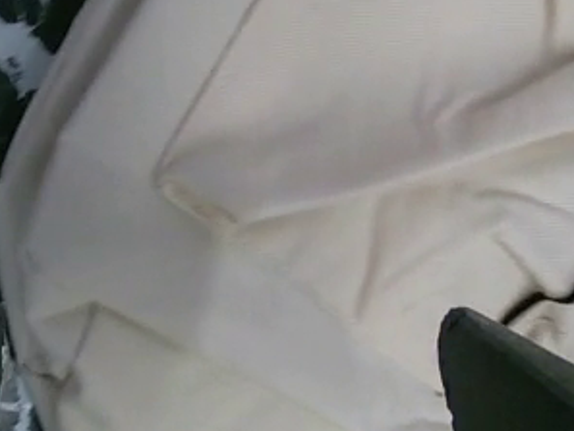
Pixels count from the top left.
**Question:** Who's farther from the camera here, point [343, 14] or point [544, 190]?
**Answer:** point [544, 190]

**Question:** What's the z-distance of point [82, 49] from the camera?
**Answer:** 19.3 centimeters

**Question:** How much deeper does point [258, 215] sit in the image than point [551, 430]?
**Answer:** 10.8 centimeters

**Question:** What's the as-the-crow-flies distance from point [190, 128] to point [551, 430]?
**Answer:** 13.0 centimeters

